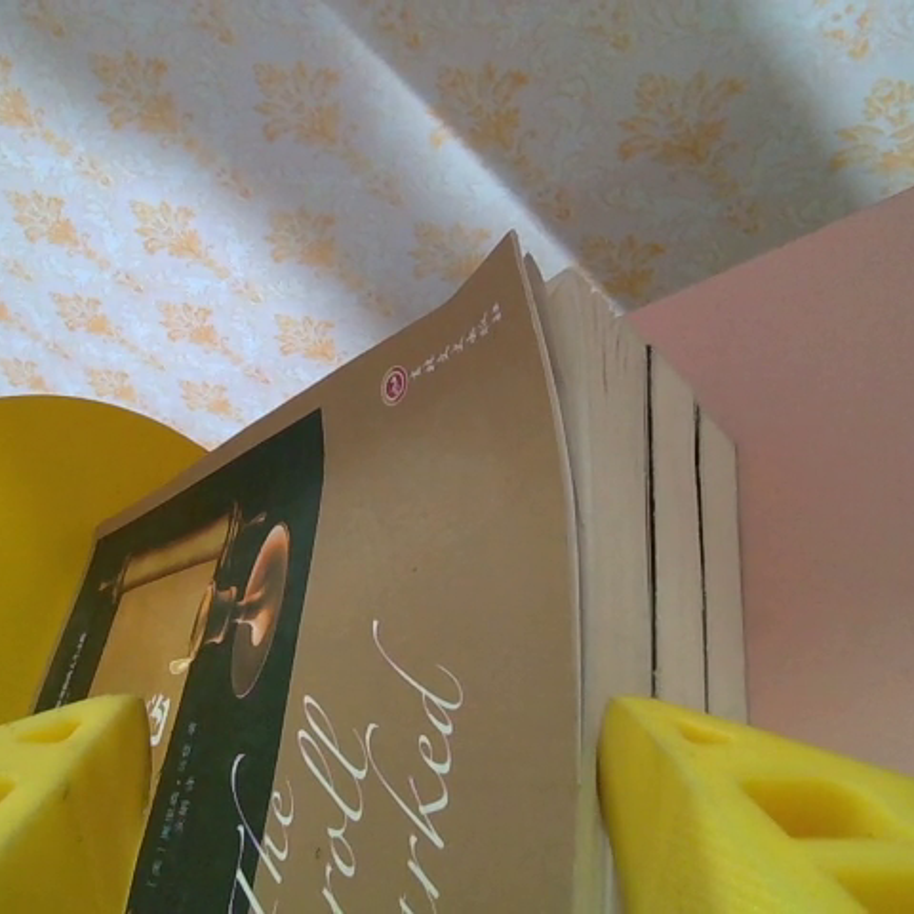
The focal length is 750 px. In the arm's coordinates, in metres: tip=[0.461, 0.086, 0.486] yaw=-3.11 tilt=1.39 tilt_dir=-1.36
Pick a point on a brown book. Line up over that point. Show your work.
Brown book: pixel (376, 619)
Going straight down, the gripper lands at: (446, 766)
Offset right in the image: about -0.010 m
Offset up in the image: about 0.027 m
Image right, in the arm's axes = (cos(yaw), sin(yaw)) = (cos(-3.11), sin(-3.11)) = (-1.000, -0.032)
Image up, in the arm's axes = (-sin(yaw), cos(yaw)) = (0.032, -1.000)
Move = offset right * image right + offset up * image up = -0.010 * (-1.000, -0.032) + 0.027 * (0.032, -1.000) = (0.011, -0.027) m
New position = tip + move = (0.461, 0.086) + (0.011, -0.027) = (0.472, 0.059) m
Length of the move = sqrt(0.011^2 + (-0.027)^2) = 0.029 m
Lined up to begin with (within 0.02 m)? 0.029 >= 0.02, so no
